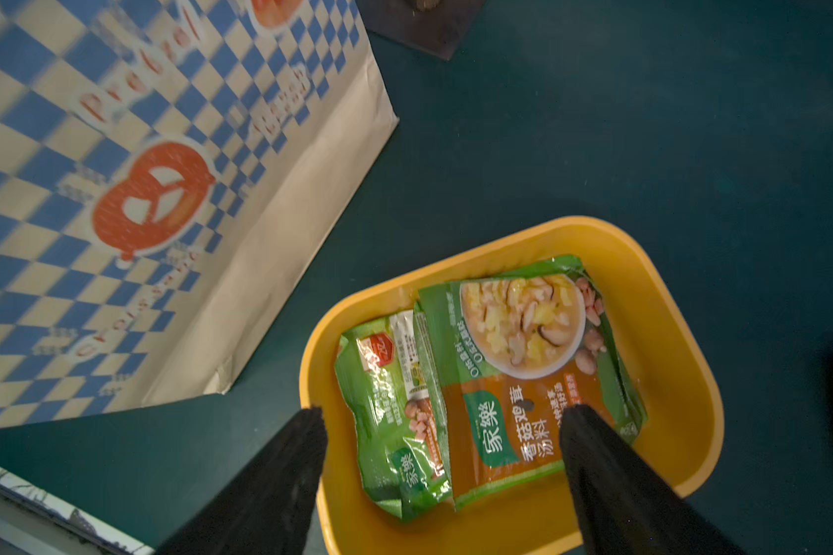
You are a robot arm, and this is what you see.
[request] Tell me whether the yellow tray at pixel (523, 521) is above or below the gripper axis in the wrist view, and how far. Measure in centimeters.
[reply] 13.9 cm down.
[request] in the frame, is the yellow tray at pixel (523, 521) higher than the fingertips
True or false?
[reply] False.
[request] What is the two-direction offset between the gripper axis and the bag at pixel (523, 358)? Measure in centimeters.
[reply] 6.1 cm right, 8.5 cm down.
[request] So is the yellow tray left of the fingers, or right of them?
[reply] Right.
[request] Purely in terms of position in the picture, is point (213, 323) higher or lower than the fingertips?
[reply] Higher.
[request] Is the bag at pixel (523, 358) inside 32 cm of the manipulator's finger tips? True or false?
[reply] True.
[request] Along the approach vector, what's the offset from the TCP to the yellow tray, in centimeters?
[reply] 4.8 cm.
